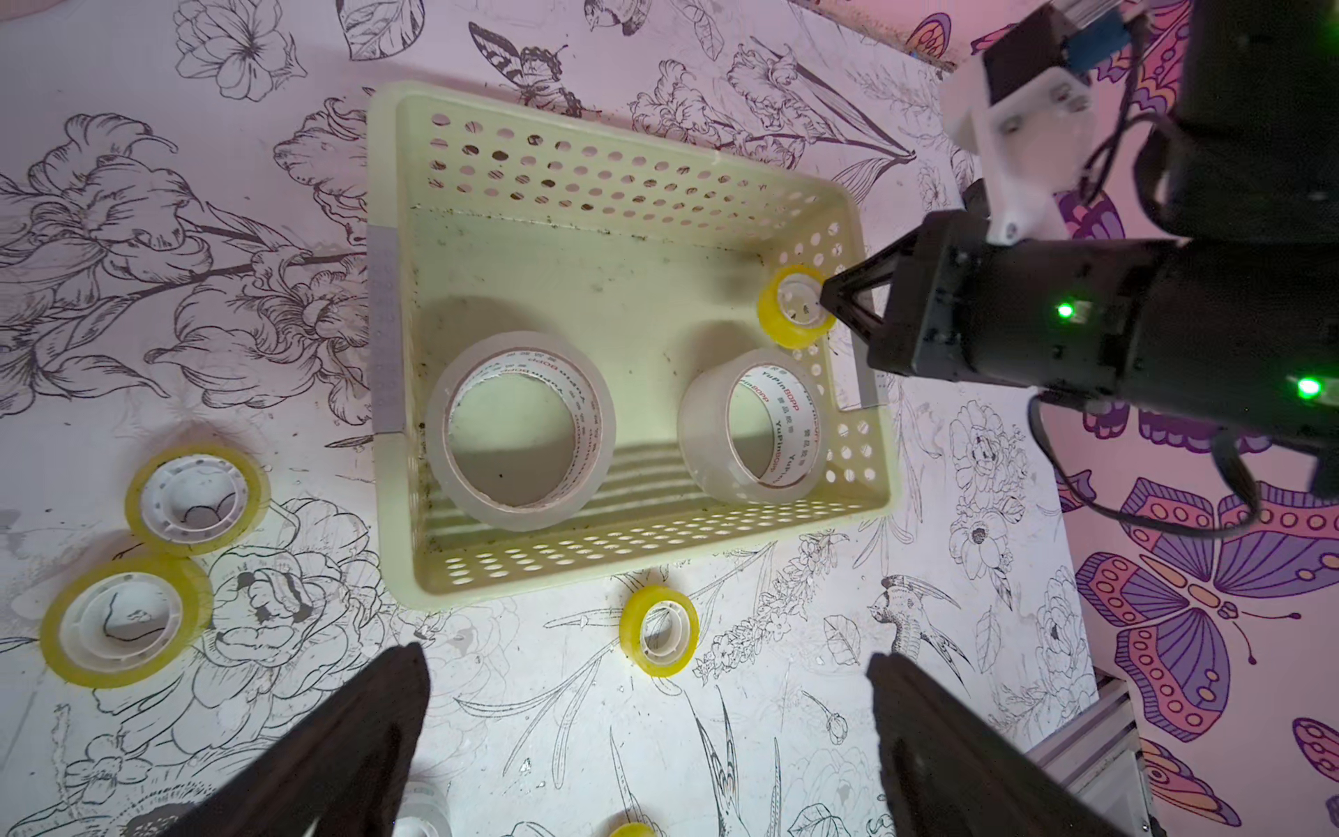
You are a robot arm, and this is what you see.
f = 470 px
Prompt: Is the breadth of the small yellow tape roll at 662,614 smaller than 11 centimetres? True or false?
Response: true

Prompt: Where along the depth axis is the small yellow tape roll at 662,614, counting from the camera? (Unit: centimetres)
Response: approx. 31.3 centimetres

